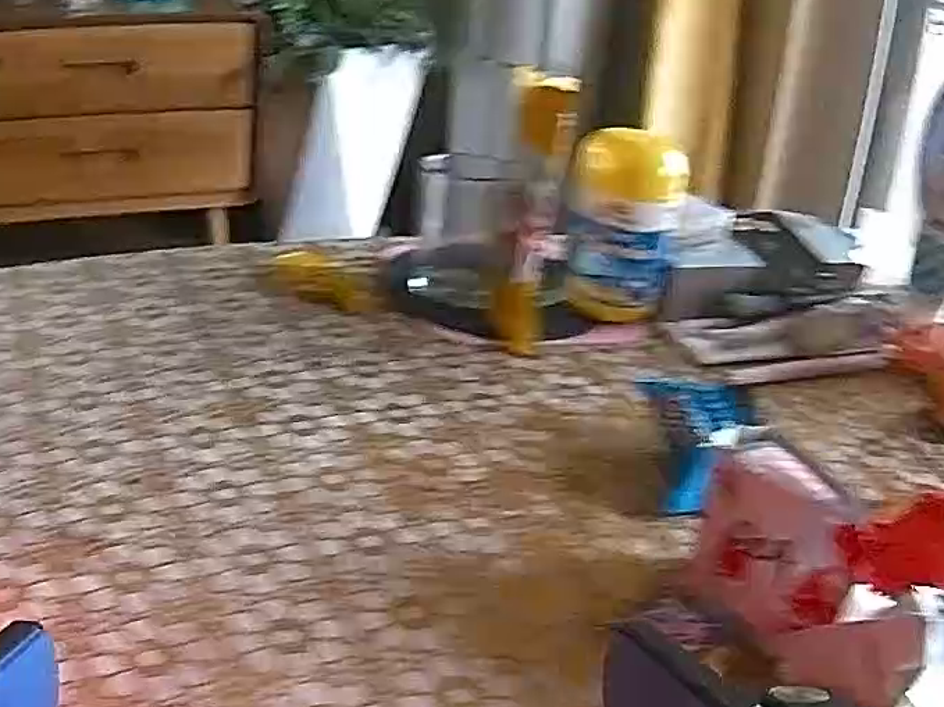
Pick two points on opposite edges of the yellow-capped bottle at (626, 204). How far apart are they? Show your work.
Physical size ~ 11.3 cm
Edge pixels: (609, 320), (638, 130)
Size in pixels = sqrt((638 - 609)**2 + (320 - 130)**2) = 192 px
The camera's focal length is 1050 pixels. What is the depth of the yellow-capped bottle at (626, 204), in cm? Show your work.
Distance from the camera = focal length * physical size / size in pixels = 1050 * 11.3 / 192 = 61.8 cm
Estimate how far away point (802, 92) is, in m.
1.542
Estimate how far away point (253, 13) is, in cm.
158.0
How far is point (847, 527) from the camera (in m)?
0.330
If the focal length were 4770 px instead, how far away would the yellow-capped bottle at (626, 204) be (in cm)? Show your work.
Distance from the camera = focal length * physical size / size in pixels = 4770 * 11.3 / 192 = 280.7 cm
